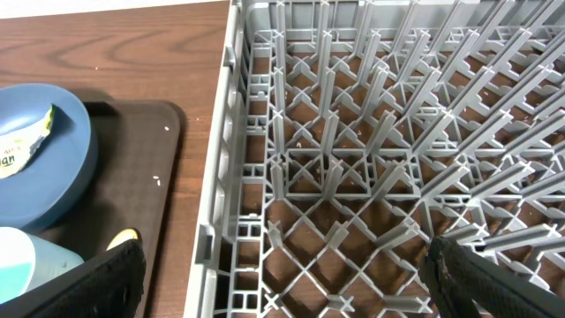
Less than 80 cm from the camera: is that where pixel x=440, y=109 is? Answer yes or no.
Yes.

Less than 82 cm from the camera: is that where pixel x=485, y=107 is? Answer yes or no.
Yes.

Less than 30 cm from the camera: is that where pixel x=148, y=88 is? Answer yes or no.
No.

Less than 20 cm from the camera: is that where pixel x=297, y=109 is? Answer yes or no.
No.

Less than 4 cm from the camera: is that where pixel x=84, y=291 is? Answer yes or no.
No.

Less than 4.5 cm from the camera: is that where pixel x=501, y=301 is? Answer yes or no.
No.

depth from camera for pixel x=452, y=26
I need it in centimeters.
38.2 cm.

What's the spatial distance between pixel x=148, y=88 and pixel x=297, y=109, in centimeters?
21.6 cm.

